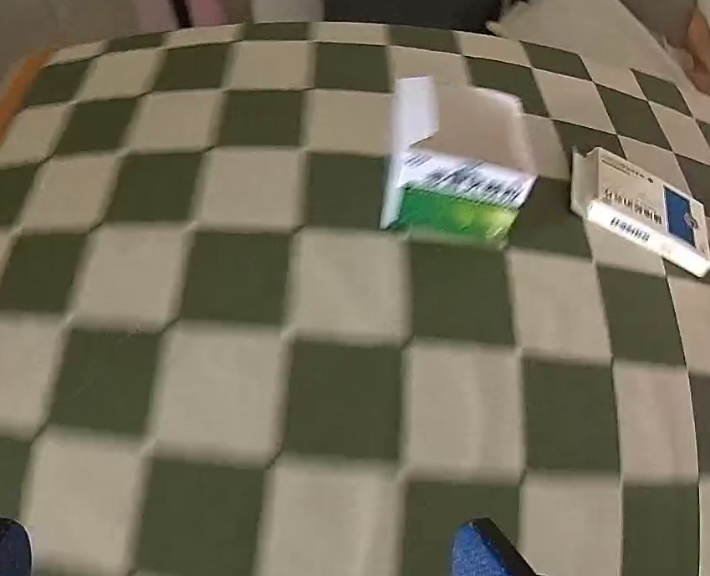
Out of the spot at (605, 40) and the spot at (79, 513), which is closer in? spot at (79, 513)
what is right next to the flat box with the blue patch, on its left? An open carton with a green lower part is to its left.
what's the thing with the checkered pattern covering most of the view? a tablecloth
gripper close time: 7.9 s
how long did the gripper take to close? 7.9 s
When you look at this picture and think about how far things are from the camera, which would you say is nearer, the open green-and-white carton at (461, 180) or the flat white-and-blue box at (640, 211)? open green-and-white carton
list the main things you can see two small boxes, checkered cloth, blue gripper tips
